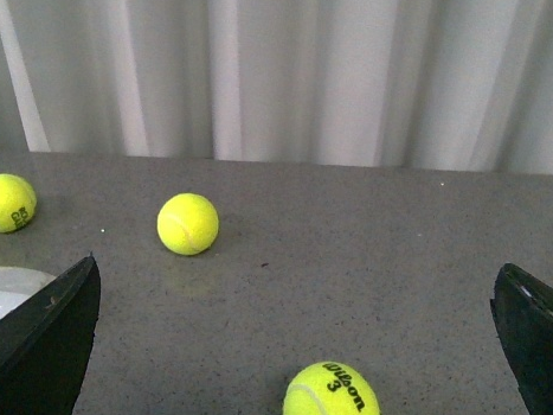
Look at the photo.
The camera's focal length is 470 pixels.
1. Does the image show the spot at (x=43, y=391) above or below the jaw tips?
Below.
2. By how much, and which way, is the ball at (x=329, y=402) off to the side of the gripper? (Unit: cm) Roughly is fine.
4 centimeters right.
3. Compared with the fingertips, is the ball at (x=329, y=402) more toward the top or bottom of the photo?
Bottom.
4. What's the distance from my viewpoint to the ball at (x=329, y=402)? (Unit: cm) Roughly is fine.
31 centimeters.
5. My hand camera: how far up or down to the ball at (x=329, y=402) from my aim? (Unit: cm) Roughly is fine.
22 centimeters down.
